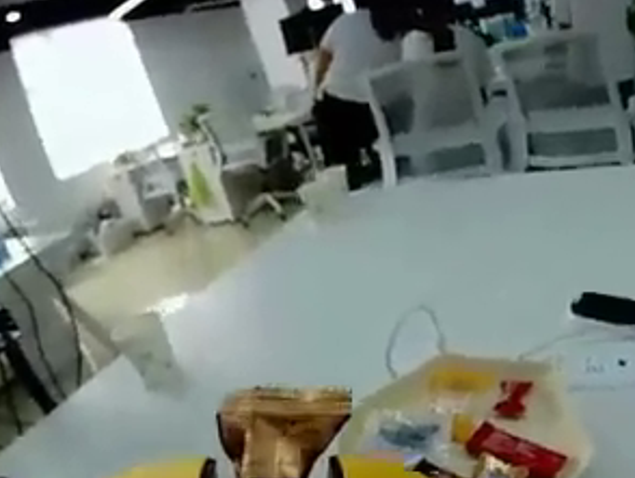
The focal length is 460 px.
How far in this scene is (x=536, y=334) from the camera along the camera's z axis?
17.72 inches

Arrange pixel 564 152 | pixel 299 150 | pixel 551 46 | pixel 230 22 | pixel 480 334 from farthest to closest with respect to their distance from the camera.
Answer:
pixel 230 22, pixel 299 150, pixel 564 152, pixel 551 46, pixel 480 334

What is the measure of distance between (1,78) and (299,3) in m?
3.591

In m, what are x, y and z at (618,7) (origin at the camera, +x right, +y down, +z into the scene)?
(1.409, -1.049, 1.568)

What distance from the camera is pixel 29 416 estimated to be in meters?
1.850

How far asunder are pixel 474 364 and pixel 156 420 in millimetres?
366

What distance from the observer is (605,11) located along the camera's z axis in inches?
61.18

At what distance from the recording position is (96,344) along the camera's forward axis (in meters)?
2.204

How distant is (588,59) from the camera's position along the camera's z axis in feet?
4.441

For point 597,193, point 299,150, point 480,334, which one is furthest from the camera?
point 299,150

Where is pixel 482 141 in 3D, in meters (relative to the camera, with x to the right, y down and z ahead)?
(0.661, -0.384, 1.714)

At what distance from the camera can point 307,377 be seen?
505 millimetres

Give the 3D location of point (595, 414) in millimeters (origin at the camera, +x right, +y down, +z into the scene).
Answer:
(245, 149, 325)

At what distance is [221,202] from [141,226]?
109.2cm

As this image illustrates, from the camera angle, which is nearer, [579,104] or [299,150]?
[579,104]

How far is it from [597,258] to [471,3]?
5.580 metres

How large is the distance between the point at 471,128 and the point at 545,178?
938 millimetres

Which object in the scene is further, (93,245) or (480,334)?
(93,245)

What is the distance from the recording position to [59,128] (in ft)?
13.899

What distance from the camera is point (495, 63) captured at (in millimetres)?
1534

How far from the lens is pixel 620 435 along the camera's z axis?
0.957 feet

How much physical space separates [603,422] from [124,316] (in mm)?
2845

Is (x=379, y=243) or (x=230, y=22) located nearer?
(x=379, y=243)
